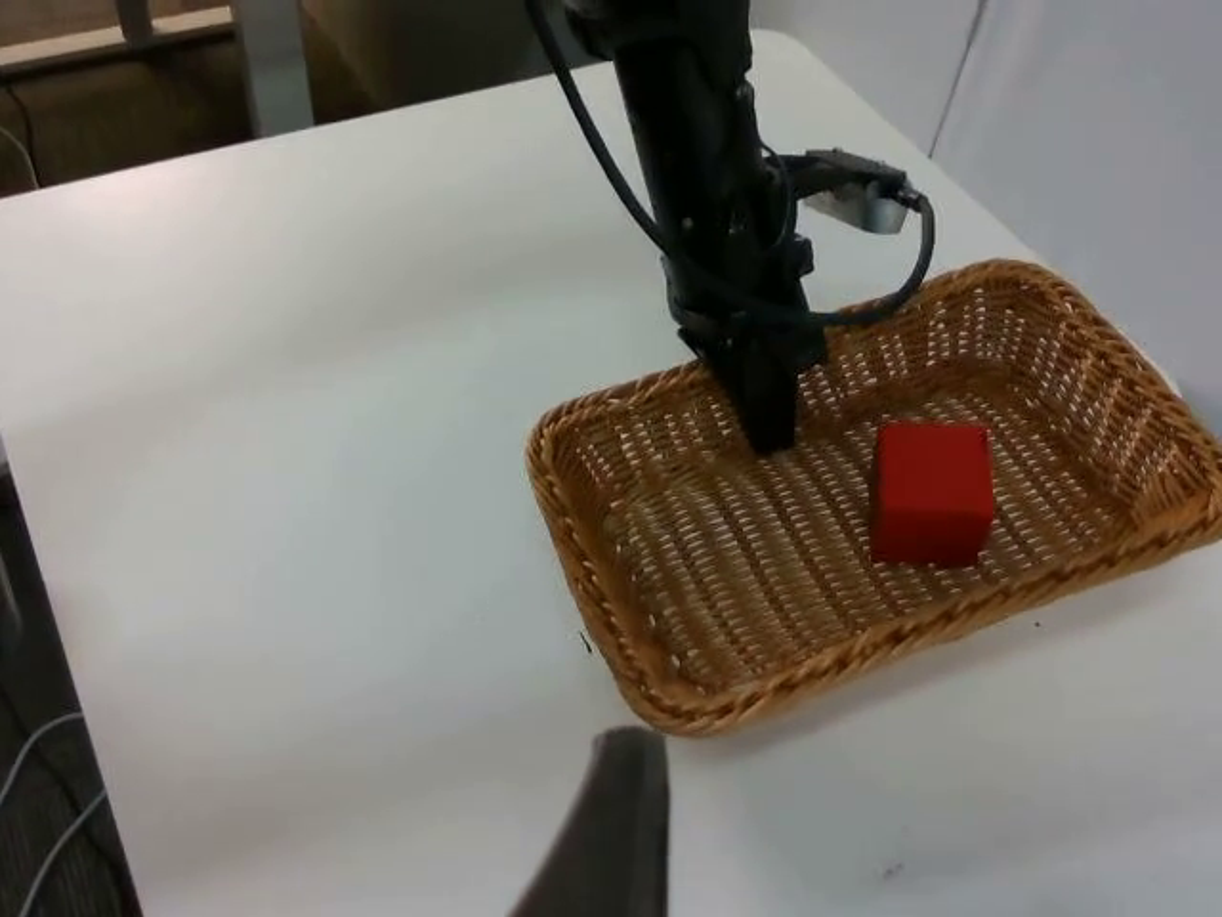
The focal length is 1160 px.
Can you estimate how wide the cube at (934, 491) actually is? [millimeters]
60
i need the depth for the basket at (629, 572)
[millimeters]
626
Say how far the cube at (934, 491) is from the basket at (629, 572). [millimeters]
164
